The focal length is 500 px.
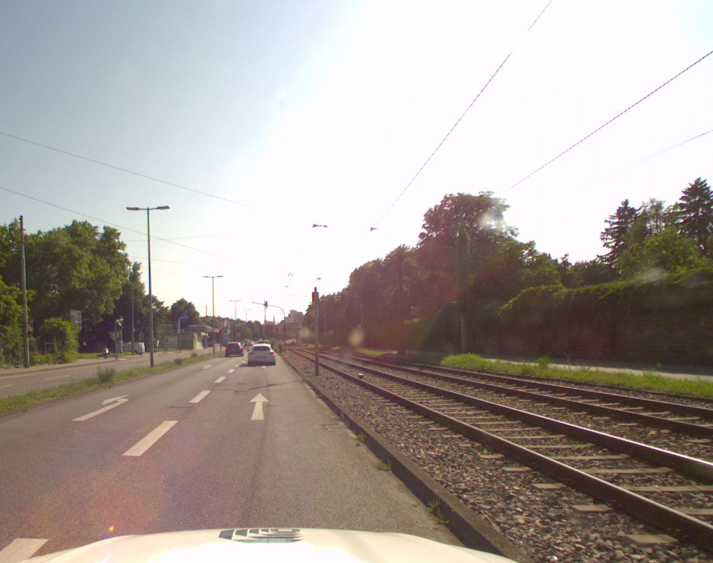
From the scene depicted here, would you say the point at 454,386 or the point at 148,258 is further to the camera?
the point at 148,258

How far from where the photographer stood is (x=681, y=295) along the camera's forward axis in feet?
65.5

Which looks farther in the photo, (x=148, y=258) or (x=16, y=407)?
(x=148, y=258)

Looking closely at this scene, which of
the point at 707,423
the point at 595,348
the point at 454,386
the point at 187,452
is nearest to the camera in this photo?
the point at 187,452

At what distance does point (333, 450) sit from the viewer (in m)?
6.83

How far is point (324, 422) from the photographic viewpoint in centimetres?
921

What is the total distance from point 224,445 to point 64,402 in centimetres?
716

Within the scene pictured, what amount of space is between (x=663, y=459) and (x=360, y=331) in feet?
231

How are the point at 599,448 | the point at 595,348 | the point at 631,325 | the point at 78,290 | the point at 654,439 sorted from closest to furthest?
the point at 599,448 < the point at 654,439 < the point at 631,325 < the point at 595,348 < the point at 78,290

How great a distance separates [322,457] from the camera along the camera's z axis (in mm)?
6382

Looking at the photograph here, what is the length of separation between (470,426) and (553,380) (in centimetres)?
881

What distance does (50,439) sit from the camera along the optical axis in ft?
22.6

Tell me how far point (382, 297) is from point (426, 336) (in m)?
24.5

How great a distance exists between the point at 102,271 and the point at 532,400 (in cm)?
7195

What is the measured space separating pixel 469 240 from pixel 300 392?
2646cm

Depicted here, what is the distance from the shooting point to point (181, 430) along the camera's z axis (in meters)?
8.03

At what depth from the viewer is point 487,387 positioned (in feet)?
48.4

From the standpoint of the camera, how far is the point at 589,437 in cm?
766

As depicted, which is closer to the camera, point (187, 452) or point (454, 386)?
point (187, 452)

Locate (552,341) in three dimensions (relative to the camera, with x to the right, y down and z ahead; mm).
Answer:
(9610, 3173, 27992)

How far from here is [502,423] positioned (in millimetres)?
8993

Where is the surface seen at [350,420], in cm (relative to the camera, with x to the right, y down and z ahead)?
(-16, 253, 910)

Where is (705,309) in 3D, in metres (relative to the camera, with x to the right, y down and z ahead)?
(11.28, 1.09, 19.52)
